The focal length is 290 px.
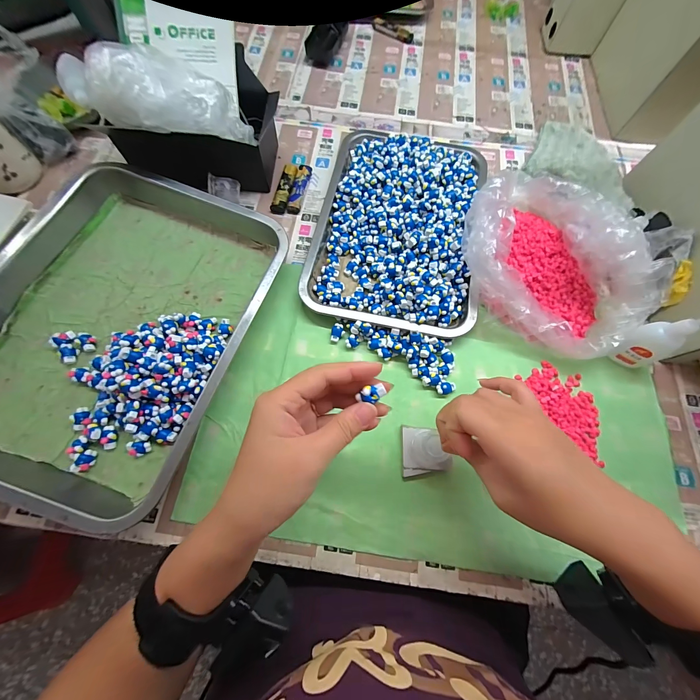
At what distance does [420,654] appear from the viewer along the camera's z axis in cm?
19.6

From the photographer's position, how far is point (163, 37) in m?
0.357

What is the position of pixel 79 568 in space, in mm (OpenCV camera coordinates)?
(-857, 692, 934)

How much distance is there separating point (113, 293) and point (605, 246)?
54.7cm

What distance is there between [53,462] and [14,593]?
42.00 inches

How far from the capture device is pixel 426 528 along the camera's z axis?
0.284m

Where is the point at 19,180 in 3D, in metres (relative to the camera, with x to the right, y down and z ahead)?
(-0.420, -0.215, 0.374)

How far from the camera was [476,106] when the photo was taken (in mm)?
499

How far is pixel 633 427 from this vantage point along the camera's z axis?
31.8 cm

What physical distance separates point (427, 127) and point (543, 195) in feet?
0.725

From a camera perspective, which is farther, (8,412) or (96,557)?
(96,557)

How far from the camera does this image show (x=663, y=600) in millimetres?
172

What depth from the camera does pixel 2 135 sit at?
1.138 feet

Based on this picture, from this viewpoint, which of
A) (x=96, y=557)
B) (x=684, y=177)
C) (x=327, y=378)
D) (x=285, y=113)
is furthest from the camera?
(x=96, y=557)

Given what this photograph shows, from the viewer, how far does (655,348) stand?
12.07 inches

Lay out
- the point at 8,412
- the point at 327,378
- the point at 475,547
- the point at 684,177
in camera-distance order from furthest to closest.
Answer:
the point at 684,177 → the point at 8,412 → the point at 475,547 → the point at 327,378

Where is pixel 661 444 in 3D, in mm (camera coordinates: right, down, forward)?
(329, 100, 311)

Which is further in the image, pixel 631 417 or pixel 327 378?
pixel 631 417

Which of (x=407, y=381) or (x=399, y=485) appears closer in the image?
(x=399, y=485)

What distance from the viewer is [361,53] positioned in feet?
1.751

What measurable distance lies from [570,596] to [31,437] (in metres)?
0.505

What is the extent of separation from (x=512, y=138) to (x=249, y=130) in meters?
0.408

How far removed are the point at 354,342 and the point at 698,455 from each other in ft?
1.254
